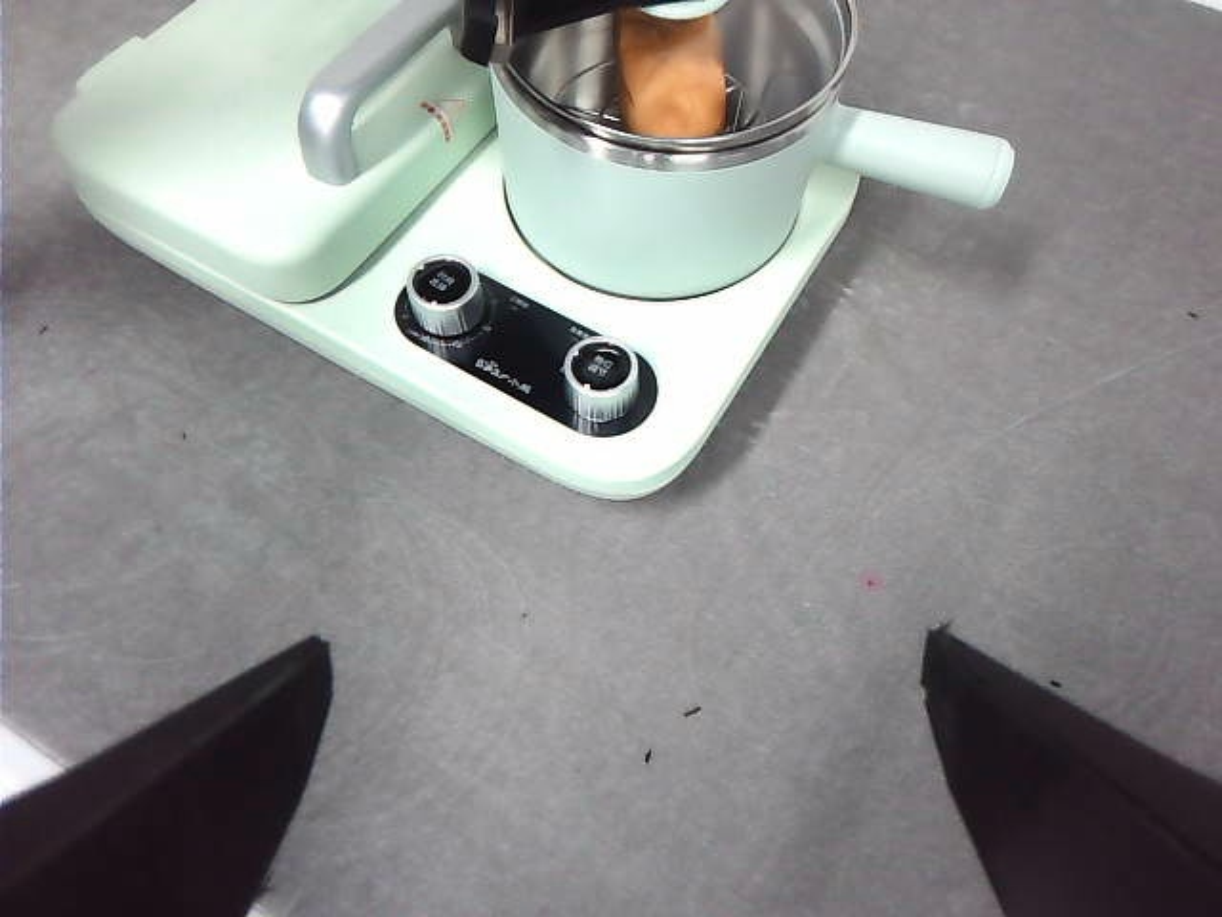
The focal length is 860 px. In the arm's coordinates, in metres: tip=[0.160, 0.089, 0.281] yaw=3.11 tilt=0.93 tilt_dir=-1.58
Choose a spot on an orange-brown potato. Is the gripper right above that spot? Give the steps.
Orange-brown potato: pixel (673, 65)
Where the gripper would land: (641, 876)
Error right in the image: about 0.014 m
Error up in the image: about 0.304 m
Image right, in the arm's axes = (cos(yaw), sin(yaw)) = (cos(3.11), sin(3.11)) = (-1.000, 0.032)
Image up, in the arm's axes = (-sin(yaw), cos(yaw)) = (-0.032, -1.000)
Move = error right * image right + error up * image up = 0.014 * (-1.000, 0.032) + 0.304 * (-0.032, -1.000) = (-0.024, -0.304) m
Target = tip + move = (0.160, 0.089) + (-0.024, -0.304) = (0.136, -0.215) m
Distance to move = sqrt((-0.024)^2 + (-0.304)^2) = 0.305 m
Lined up (within 0.02 m)? 0.305 >= 0.02, so no
